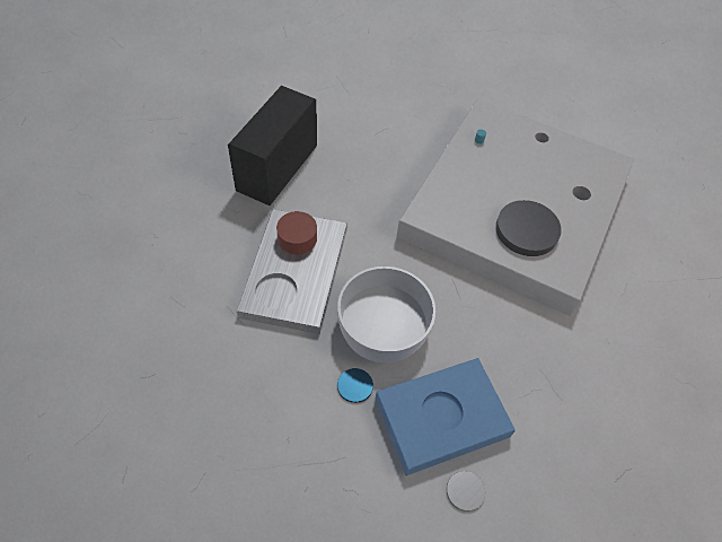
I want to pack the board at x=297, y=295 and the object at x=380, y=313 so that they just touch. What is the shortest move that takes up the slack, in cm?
1.0
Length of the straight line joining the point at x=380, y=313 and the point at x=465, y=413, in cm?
8.3
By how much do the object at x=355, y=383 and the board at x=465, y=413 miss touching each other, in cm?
0.4
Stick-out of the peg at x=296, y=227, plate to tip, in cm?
1.2
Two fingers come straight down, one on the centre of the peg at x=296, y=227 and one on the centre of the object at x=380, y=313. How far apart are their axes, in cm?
8.4
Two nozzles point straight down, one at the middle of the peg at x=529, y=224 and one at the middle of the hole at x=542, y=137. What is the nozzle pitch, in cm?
9.3
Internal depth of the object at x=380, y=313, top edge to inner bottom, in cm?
1.8
